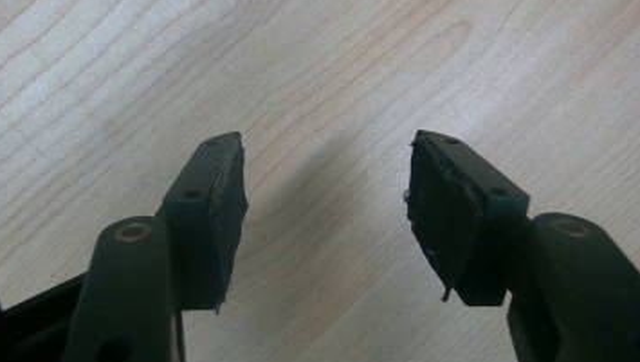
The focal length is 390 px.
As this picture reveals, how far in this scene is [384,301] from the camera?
0.466 ft

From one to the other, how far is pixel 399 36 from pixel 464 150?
6.2cm

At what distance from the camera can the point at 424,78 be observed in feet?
0.457

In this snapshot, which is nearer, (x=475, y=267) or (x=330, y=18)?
(x=475, y=267)

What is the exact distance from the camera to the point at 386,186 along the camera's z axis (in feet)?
0.459

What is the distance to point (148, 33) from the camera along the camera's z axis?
0.127 m

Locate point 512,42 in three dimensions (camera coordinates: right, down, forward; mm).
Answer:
(69, -50, 142)

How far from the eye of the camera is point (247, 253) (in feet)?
0.444

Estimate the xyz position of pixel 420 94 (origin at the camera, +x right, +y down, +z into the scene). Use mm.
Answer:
(36, -31, 139)

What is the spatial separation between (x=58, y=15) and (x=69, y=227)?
71 millimetres

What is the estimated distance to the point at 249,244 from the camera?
13.5cm

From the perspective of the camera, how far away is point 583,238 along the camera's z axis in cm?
7.1

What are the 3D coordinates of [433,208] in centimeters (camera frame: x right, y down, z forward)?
(2.7, 0.6, 9.5)

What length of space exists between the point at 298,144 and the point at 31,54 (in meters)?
0.093

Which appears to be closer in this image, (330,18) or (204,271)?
(204,271)

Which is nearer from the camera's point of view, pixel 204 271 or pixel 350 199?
pixel 204 271

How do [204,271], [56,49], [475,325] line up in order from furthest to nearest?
[475,325]
[56,49]
[204,271]

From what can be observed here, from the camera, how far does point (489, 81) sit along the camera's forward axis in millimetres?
142

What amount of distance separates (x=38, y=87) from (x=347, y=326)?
133 millimetres

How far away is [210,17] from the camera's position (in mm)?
129

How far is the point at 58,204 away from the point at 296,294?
3.40 inches

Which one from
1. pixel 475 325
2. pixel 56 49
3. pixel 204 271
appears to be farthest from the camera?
pixel 475 325

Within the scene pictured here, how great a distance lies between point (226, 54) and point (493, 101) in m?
0.096
